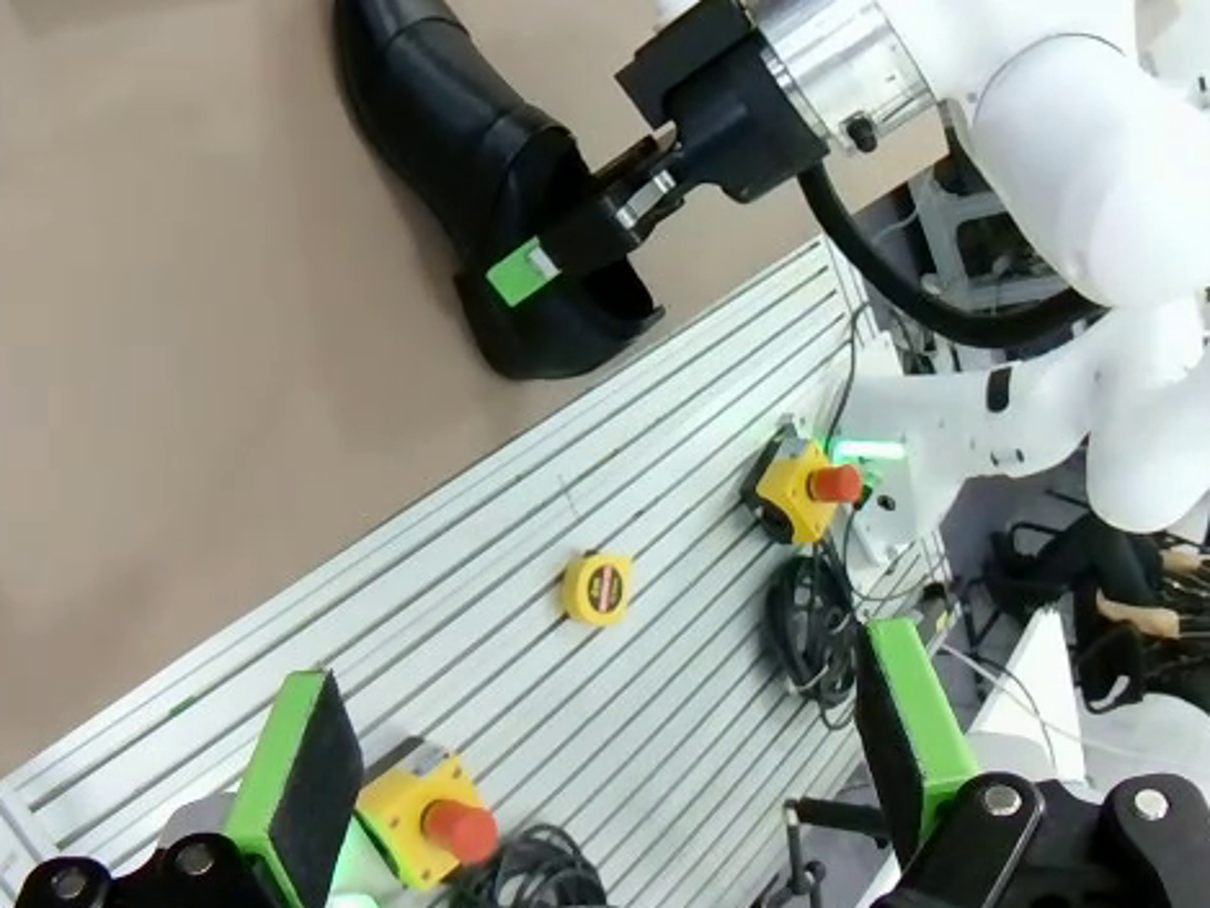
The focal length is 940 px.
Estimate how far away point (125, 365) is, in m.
0.404
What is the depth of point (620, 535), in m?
0.802
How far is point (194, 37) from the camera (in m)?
0.432
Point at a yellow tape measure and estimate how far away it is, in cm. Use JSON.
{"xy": [592, 586], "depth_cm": 75.0}
